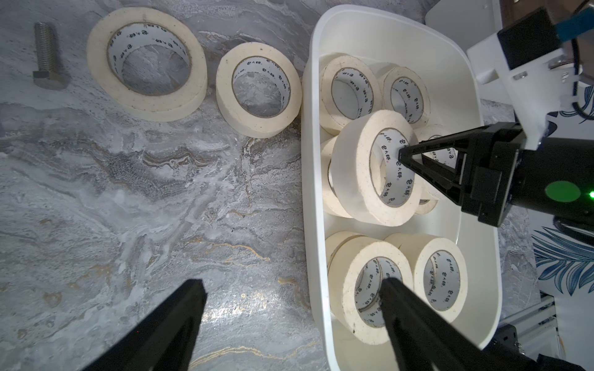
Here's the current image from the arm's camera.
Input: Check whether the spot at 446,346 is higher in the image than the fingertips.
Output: No.
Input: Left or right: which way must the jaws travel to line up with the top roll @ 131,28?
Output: Left.
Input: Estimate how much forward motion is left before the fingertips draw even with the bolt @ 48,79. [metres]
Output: 0.167 metres.
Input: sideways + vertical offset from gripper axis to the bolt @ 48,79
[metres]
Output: 0.249 metres left, 0.073 metres up.
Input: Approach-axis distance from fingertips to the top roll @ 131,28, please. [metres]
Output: 0.214 metres.
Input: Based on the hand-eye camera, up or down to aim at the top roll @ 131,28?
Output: Up.
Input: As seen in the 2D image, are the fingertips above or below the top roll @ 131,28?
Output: Below.
